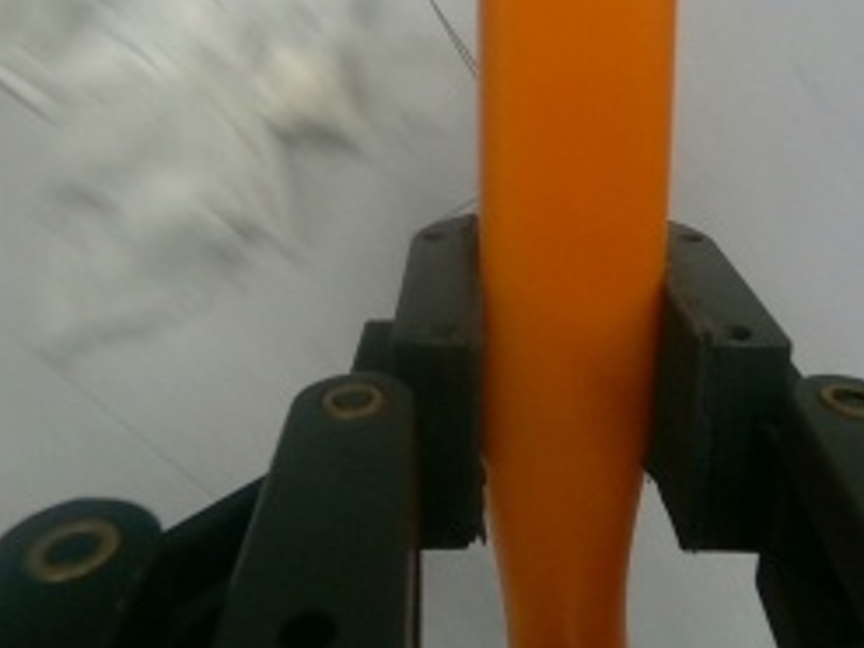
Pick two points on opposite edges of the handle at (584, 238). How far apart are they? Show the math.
Real span ~ 2.2 cm
Opposite edges: (477, 238), (666, 238)
Apparent span = 666 - 477 = 189 px
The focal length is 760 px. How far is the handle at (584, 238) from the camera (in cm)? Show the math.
Depth = focal length * real span / apparent span = 760 * 2.2 / 189 = 8.8 cm
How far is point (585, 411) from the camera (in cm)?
9.0
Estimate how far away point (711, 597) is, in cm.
16.8
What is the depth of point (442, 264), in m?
0.09
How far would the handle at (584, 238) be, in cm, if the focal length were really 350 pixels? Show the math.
Depth = focal length * real span / apparent span = 350 * 2.2 / 189 = 4.1 cm
